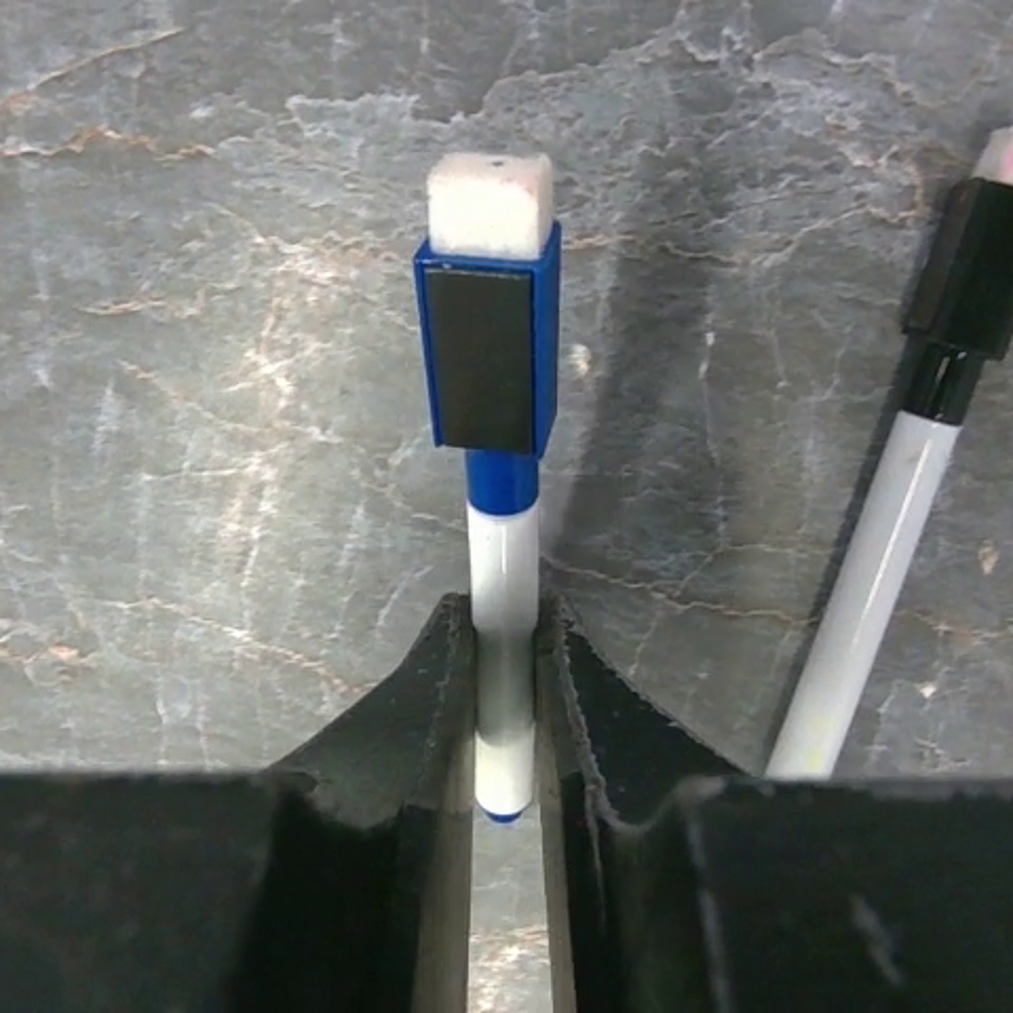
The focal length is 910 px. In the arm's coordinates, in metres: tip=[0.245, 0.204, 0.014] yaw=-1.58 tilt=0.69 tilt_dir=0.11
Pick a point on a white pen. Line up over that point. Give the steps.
White pen: pixel (488, 254)
Going straight down, the gripper lands at: (513, 600)
Gap right in the picture ≈ 0.004 m
Gap up in the picture ≈ 0.053 m
Picture right, in the arm's axes = (cos(yaw), sin(yaw)) = (cos(-1.58), sin(-1.58)) = (-0.009, -1.000)
Picture up, in the arm's axes = (-sin(yaw), cos(yaw)) = (1.000, -0.009)
Move = gap right × picture right + gap up × picture up = 0.004 × (-0.009, -1.000) + 0.053 × (1.000, -0.009) = (0.053, -0.004) m
Target = tip + move = (0.245, 0.204) + (0.053, -0.004) = (0.298, 0.200) m
Distance to move = √(0.053² + (-0.004)²) = 0.053 m
Already lined up (within 0.02 m)? 0.053 ≥ 0.02, so no
